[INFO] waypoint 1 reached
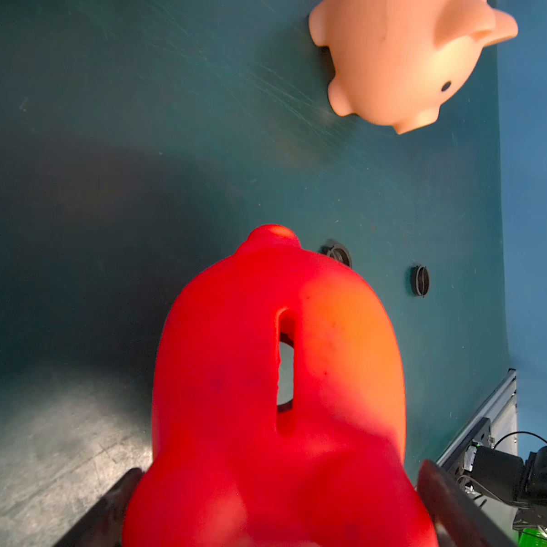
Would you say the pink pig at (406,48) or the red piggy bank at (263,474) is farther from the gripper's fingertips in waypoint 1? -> the pink pig
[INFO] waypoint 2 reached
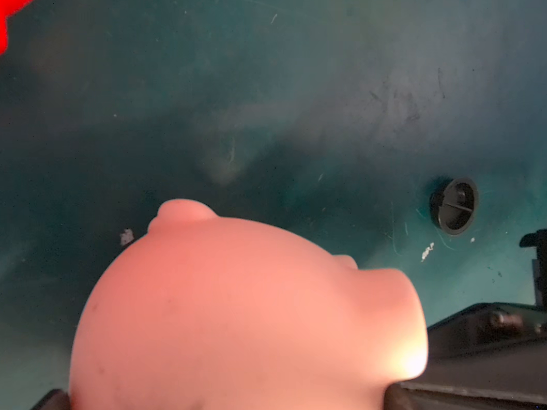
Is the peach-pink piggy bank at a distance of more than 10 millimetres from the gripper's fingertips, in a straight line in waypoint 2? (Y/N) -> Y
